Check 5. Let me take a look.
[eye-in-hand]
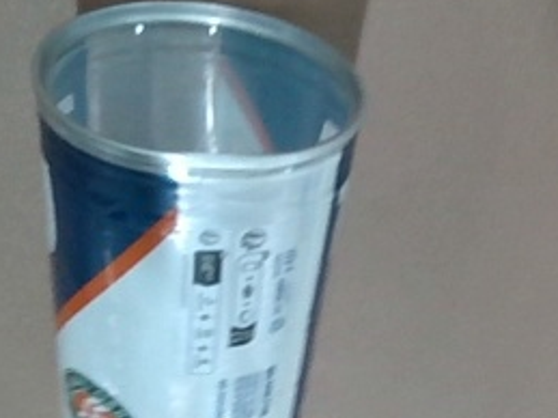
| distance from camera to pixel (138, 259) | 7.5 in |
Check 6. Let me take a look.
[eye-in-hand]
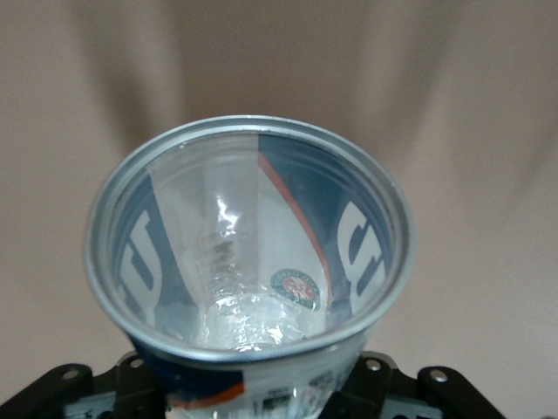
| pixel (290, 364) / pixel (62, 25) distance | 5.4 in |
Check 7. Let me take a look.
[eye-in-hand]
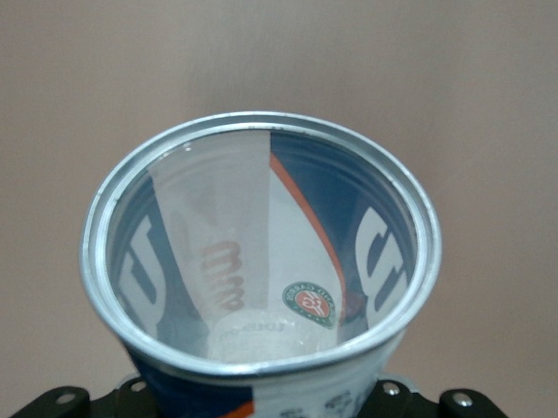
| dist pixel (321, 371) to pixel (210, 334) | 4.0 in |
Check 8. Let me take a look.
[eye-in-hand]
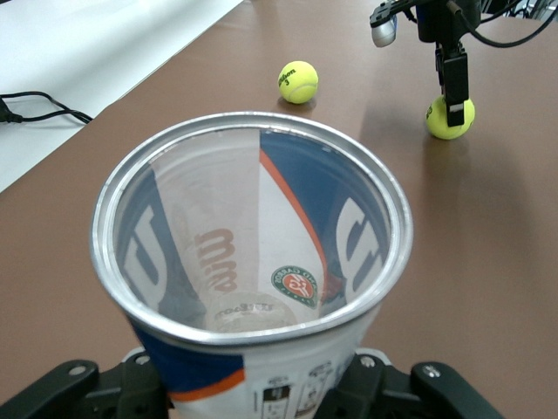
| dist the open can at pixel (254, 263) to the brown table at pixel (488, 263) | 12.8 in |
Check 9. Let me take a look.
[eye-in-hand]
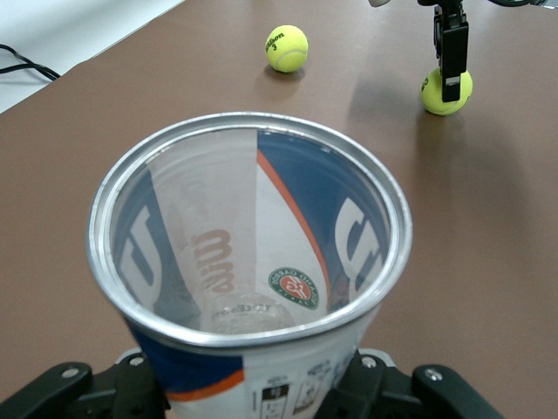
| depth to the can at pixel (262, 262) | 6.0 in |
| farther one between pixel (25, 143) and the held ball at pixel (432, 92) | the held ball at pixel (432, 92) |
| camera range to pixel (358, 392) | 3.7 in |
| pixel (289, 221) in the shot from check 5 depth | 7.5 in |
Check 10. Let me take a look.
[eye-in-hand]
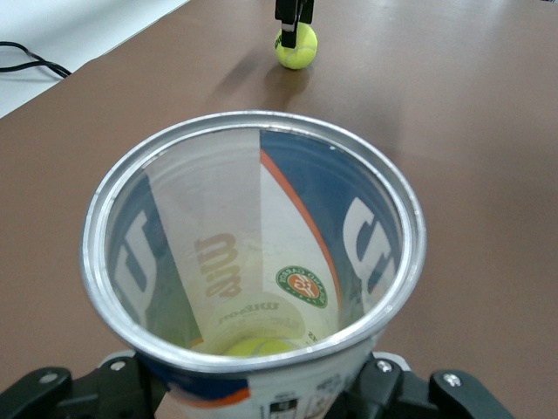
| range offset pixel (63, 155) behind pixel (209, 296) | 8.0 in |
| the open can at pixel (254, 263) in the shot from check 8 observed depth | 6.0 in |
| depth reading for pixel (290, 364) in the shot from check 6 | 2.7 in |
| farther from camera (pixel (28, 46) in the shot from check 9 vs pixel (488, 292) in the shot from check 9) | pixel (28, 46) in the shot from check 9 |
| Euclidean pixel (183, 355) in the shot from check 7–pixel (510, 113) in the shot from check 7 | 14.4 in |
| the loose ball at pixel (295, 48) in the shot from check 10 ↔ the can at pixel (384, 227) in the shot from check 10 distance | 18.0 in |
